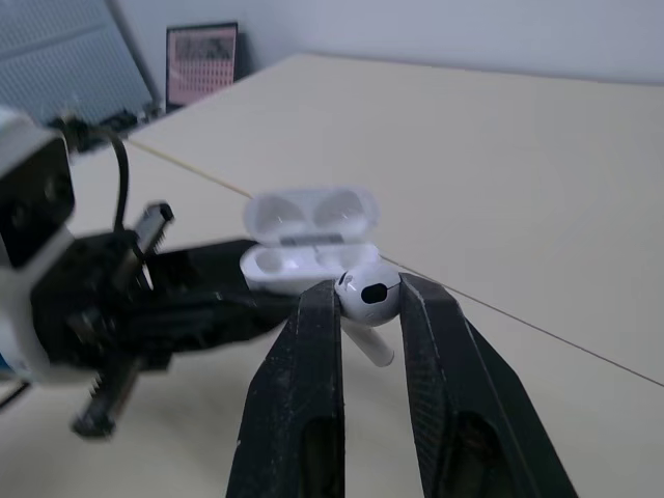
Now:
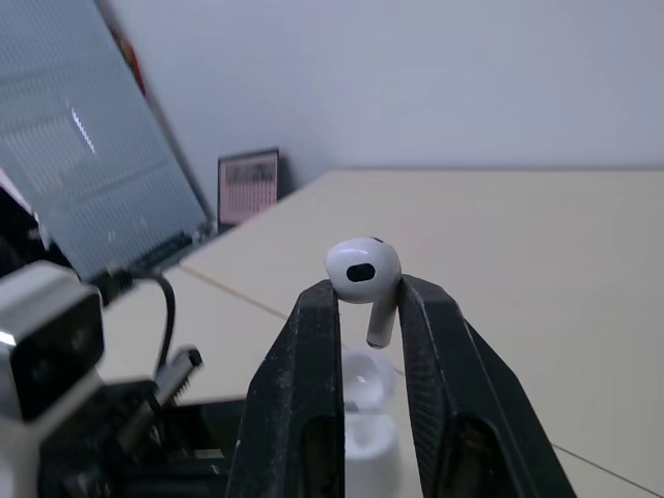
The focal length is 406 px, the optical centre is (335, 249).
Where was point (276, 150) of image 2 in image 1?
[235, 24]
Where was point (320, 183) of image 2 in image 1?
[283, 65]
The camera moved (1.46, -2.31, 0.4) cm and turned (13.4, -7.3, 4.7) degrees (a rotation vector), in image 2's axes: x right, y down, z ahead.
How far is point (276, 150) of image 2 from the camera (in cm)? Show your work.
Same point in image 1: (235, 24)
Lens distortion: small
Corrected for the turn = (235, 24) rotated by (-13.4, 7.3, -4.7) degrees = (283, 145)
Parallax in x = 283 - 276 = 7 px, too small to triangulate
Depth ~ 109.0 cm
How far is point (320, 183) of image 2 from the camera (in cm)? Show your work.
Same point in image 1: (283, 65)
Lens distortion: small
Corrected for the turn = (283, 65) rotated by (-13.4, 7.3, -4.7) degrees = (327, 174)
Parallax in y = 174 - 183 = -9 px, too small to triangulate
Depth ~ 85.9 cm
